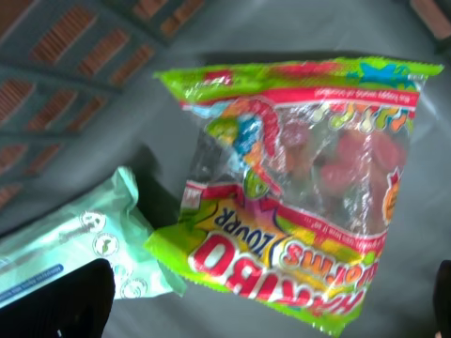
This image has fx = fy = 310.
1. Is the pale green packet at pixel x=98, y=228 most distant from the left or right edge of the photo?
Right
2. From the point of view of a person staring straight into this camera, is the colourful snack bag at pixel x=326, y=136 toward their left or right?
Left
